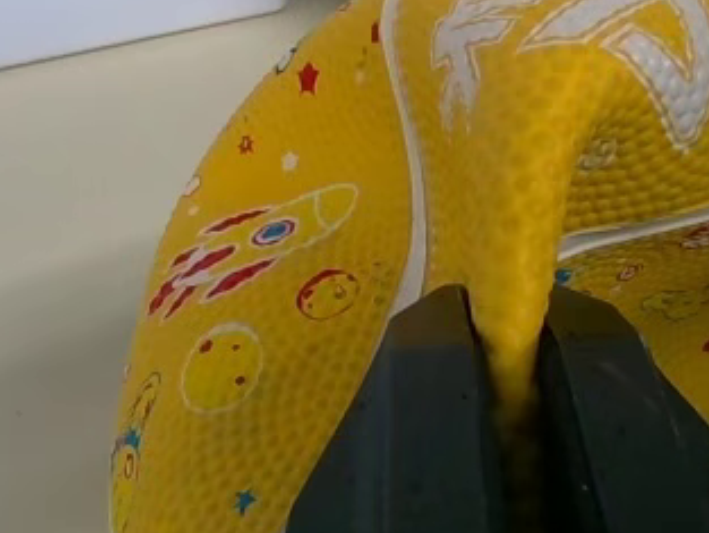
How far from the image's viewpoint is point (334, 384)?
0.103m

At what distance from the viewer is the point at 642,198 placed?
102 mm

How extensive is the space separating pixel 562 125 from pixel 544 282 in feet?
0.050

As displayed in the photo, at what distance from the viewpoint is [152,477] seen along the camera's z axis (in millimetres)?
110

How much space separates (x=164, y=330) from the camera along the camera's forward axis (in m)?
0.127

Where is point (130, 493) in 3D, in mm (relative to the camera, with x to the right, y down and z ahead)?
(-27, 28, 112)

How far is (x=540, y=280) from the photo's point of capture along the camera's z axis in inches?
3.22

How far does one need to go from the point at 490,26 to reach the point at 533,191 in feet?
0.084

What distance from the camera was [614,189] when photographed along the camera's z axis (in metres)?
0.101

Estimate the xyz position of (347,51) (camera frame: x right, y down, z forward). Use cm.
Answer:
(-0.1, -3.1, 13.0)

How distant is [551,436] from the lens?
7.2 cm

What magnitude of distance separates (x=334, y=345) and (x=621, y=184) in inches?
1.50

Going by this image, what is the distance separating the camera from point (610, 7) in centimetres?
9.3

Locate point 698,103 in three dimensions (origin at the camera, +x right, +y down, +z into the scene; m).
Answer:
(0.039, -0.018, 0.097)

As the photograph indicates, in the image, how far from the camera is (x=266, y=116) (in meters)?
0.142
